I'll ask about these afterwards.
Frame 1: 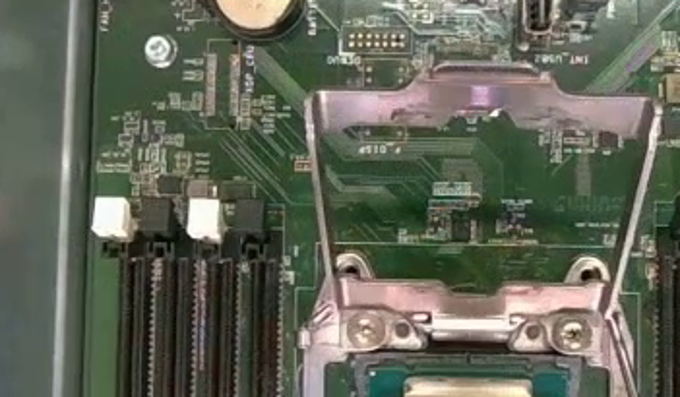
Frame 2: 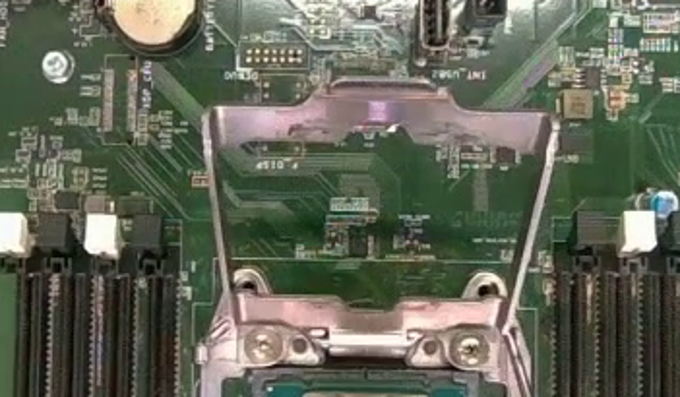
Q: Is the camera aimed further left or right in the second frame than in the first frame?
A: right
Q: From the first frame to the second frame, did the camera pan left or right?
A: right
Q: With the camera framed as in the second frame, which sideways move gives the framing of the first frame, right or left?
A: left
